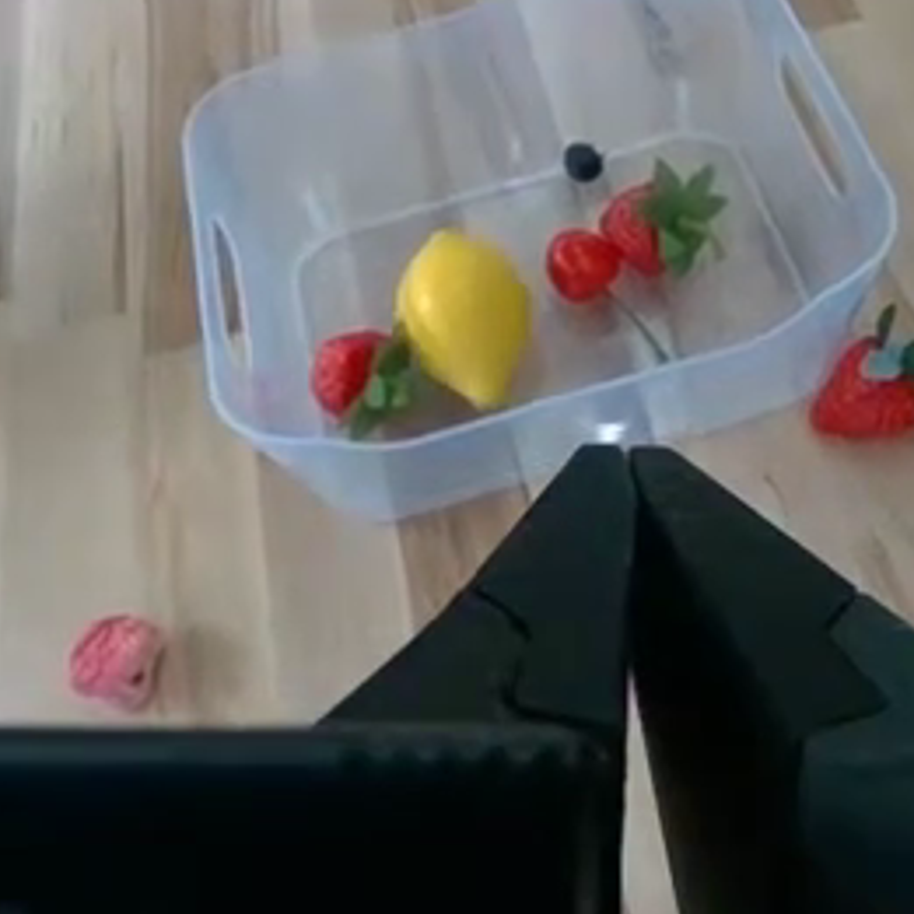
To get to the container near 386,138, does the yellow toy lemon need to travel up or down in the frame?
up

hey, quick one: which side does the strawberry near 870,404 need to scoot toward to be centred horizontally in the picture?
left

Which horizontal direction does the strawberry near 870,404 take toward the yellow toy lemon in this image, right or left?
left

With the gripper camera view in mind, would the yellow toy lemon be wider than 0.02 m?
yes

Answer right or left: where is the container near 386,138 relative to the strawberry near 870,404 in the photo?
left

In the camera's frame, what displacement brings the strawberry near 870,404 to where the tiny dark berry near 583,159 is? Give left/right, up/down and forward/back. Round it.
left: 0.08 m, up: 0.08 m and forward: 0.07 m

